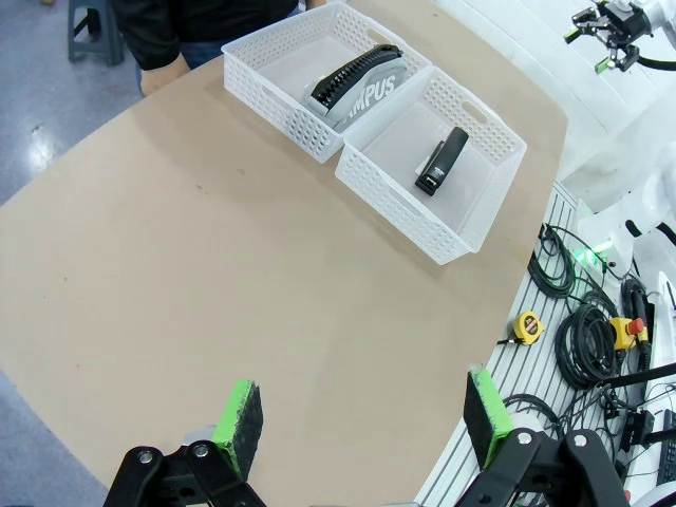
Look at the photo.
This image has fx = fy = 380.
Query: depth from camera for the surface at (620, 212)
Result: Roughly 75.0 cm from the viewpoint.
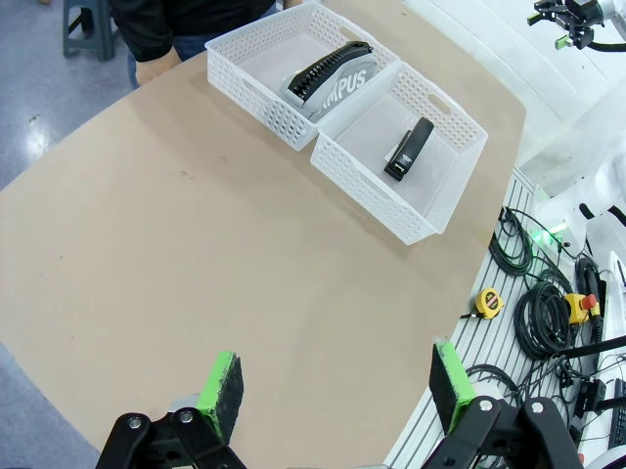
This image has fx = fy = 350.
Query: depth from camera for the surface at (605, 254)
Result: Roughly 93.7 cm from the viewpoint.
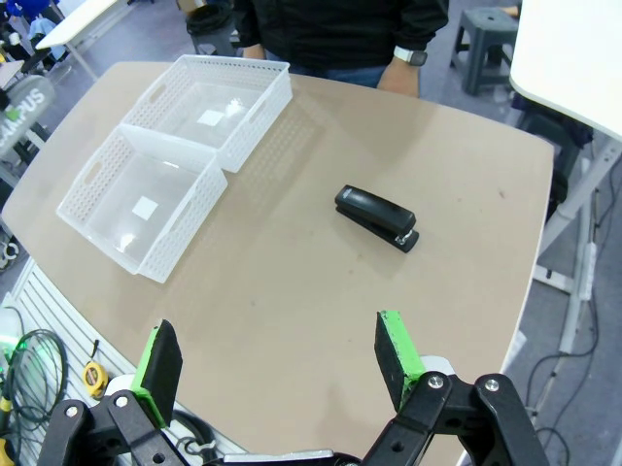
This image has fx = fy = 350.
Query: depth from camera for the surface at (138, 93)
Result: Roughly 76.5 cm from the viewpoint.
